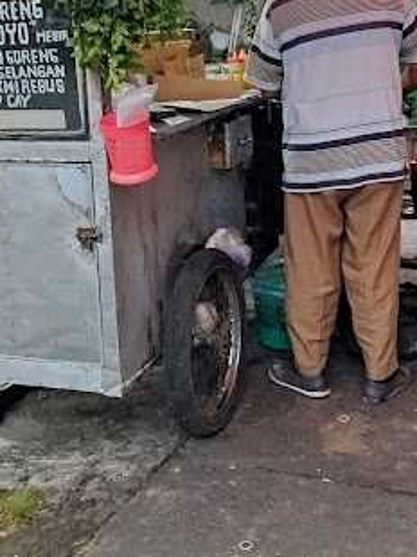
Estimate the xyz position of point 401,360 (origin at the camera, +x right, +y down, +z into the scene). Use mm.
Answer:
(889, 370, 4222)

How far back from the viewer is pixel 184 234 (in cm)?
368

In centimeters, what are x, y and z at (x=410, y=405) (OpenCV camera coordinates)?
(84, 52, 382)

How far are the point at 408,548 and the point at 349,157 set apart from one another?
1460mm

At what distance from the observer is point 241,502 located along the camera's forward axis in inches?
125

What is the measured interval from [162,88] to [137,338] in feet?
4.19

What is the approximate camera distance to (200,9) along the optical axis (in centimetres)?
477

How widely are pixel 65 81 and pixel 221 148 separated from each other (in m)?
0.99

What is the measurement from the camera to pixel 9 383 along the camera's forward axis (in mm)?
3448

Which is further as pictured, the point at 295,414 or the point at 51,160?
the point at 295,414

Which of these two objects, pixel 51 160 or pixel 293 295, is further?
pixel 293 295

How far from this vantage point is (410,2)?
11.6 feet

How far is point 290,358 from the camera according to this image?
430cm

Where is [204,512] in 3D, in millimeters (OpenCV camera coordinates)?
(-14, 773, 3119)

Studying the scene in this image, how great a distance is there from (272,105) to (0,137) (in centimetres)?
187

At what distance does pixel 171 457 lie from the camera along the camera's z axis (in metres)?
3.48

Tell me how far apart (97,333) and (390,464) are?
117cm

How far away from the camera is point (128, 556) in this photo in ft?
9.53

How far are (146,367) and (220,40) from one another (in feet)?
7.99

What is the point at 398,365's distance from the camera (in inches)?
157
